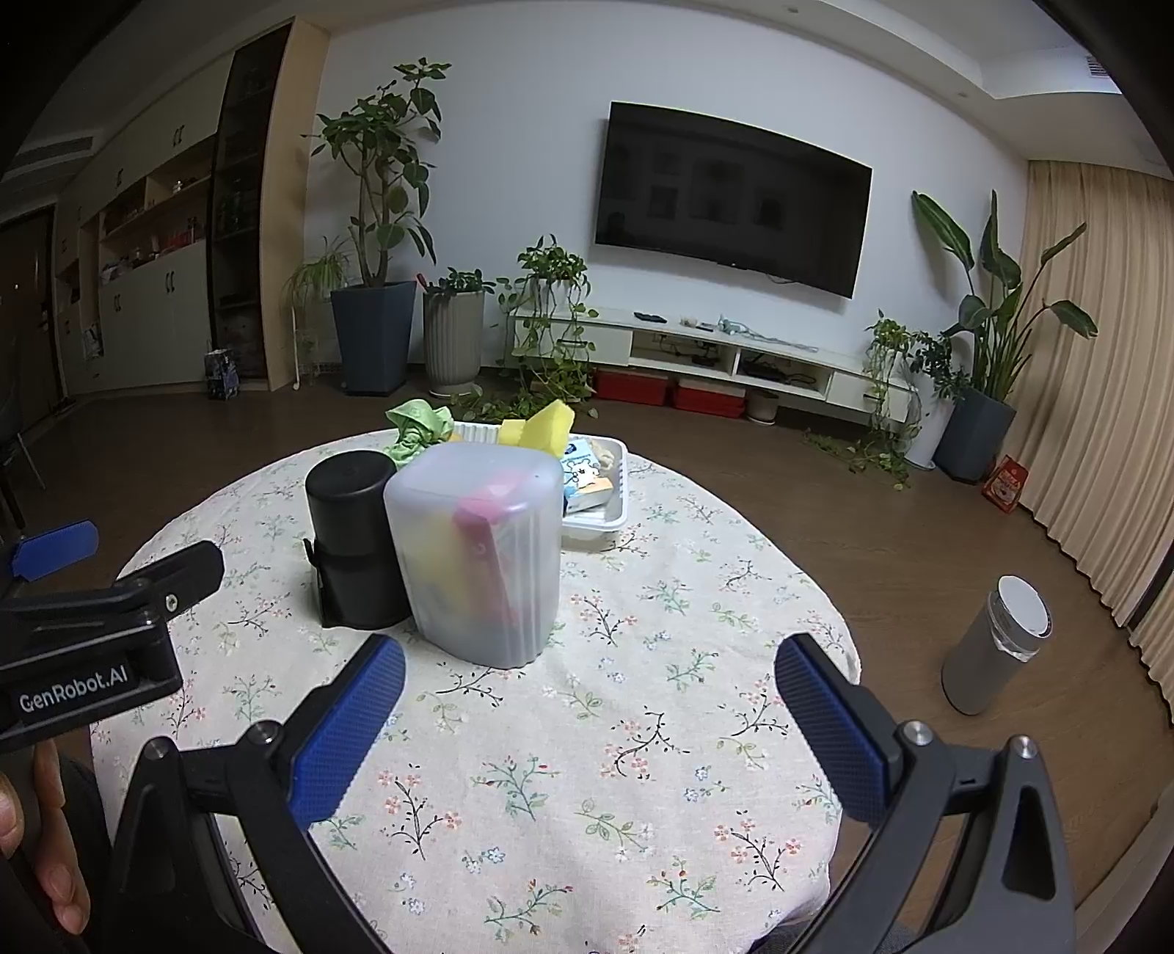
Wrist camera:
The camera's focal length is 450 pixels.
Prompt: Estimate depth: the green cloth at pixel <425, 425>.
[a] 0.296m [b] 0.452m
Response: [b]

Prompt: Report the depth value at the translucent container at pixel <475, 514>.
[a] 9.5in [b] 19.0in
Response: [a]

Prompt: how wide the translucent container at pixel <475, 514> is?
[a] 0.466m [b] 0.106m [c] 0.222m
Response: [b]

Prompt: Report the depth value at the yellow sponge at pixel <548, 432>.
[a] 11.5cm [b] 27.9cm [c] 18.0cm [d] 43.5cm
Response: [d]

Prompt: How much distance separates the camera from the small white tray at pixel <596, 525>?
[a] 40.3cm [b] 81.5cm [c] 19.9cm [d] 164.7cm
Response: [a]

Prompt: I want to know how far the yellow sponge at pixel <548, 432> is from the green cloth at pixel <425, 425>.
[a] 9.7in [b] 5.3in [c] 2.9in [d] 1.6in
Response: [b]

